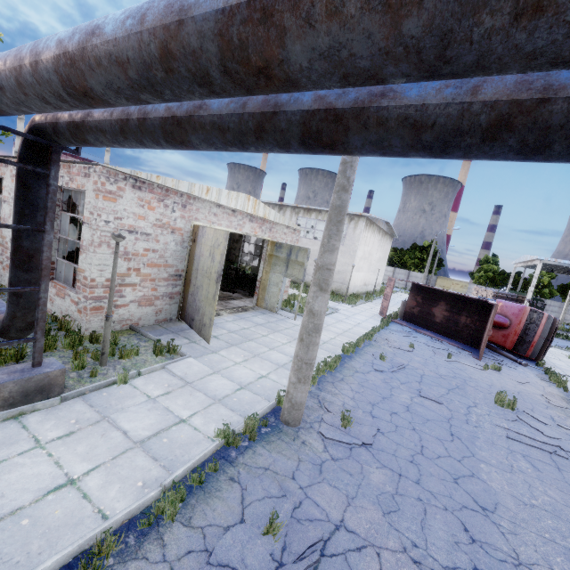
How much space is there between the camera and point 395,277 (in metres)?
56.5

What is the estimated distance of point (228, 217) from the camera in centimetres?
1273

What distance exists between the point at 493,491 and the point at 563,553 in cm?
115

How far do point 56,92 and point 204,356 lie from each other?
749 cm

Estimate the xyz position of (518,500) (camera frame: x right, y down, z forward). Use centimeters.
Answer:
(457, 421, 557)

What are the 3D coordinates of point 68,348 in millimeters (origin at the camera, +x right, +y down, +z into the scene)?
(-5790, 1700, 7609)

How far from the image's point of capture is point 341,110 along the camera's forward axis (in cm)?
223

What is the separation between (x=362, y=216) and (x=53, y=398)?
25.5 meters

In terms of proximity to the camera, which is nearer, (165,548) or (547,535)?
(165,548)

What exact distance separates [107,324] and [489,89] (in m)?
8.03

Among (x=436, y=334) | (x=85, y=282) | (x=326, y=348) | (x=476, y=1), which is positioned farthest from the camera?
(x=436, y=334)

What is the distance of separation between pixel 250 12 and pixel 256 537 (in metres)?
5.34

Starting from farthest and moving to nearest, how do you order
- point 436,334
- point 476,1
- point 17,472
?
point 436,334 > point 17,472 > point 476,1

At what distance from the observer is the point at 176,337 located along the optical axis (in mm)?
9914

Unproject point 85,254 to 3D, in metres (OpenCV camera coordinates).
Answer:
(-5.91, -0.91, 8.47)

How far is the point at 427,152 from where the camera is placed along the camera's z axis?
2152 millimetres

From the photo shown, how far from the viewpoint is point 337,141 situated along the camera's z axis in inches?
94.0

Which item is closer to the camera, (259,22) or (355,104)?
(259,22)

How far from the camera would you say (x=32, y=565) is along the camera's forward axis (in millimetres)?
3096

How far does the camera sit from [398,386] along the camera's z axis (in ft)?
32.0

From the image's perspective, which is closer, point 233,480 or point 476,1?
point 476,1

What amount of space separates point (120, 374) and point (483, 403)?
1124cm

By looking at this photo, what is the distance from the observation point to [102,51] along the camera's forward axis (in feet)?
6.67
